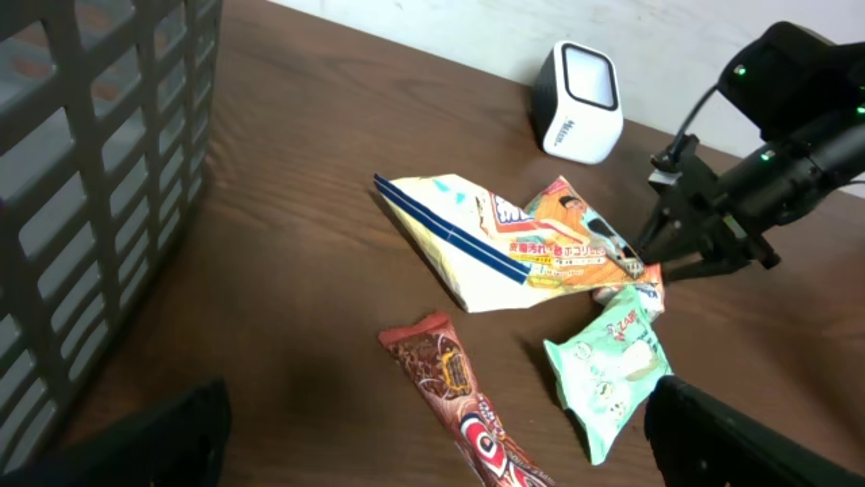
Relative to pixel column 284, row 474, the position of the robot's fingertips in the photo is higher.
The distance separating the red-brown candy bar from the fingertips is 18 centimetres.
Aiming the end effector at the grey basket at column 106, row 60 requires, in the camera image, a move up.
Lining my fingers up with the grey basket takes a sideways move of 9 centimetres left.
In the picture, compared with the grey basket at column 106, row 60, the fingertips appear lower.
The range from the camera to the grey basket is 12 centimetres.
